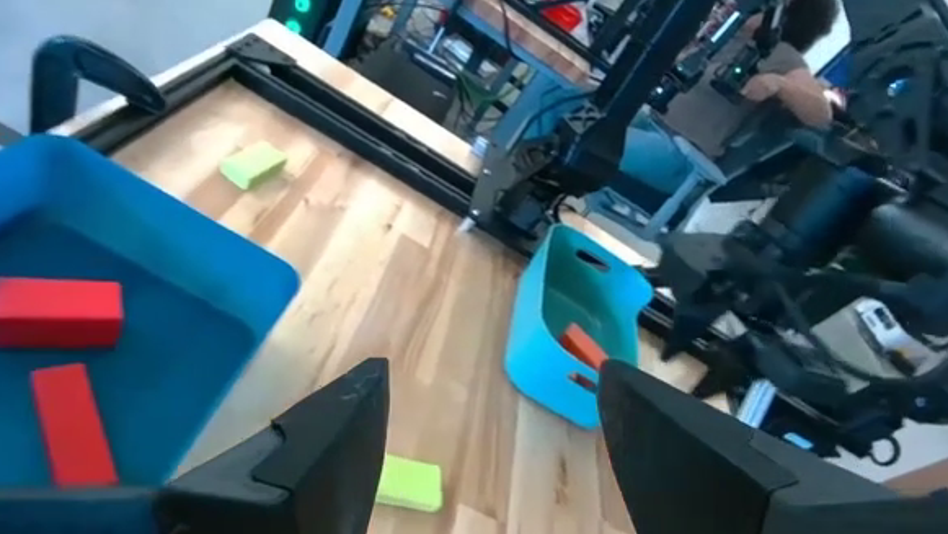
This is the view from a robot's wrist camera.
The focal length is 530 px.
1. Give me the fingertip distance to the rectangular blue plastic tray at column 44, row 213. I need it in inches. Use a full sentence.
Right now, the rectangular blue plastic tray at column 44, row 213 is 15.2 inches from the gripper tips.
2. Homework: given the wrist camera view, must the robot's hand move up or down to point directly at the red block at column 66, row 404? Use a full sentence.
For pointing at the red block at column 66, row 404, the required shift in the wrist image is down.
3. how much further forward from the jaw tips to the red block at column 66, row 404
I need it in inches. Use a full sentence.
The along-axis distance from the fingertips to the red block at column 66, row 404 works out to 5.8 inches.
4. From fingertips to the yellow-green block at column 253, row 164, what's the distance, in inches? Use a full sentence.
The separation between the fingertips and the yellow-green block at column 253, row 164 measures 17.6 inches.
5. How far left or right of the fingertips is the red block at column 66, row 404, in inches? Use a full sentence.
Lining my fingers up with the red block at column 66, row 404 takes a sideways move of 8.7 inches to the left.
